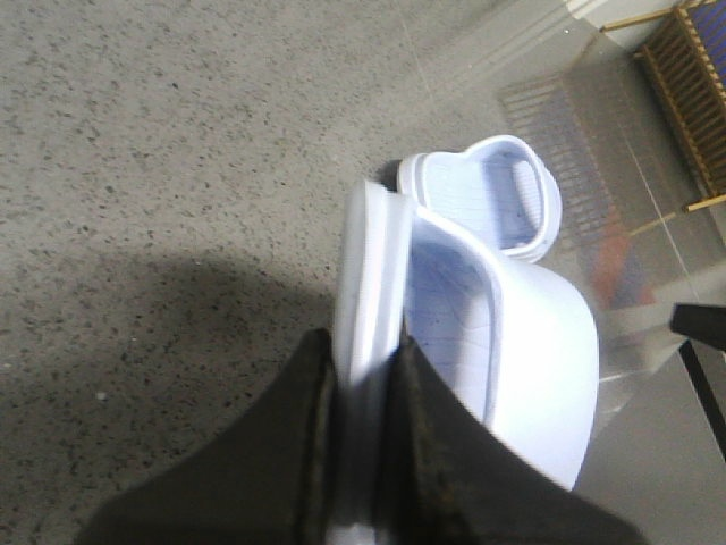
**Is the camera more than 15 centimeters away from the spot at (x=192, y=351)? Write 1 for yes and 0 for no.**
1

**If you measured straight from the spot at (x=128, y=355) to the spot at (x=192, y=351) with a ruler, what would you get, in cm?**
~2.6 centimeters

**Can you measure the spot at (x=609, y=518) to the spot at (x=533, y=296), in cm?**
~11.0 centimeters

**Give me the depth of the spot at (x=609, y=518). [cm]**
~6.2 centimeters

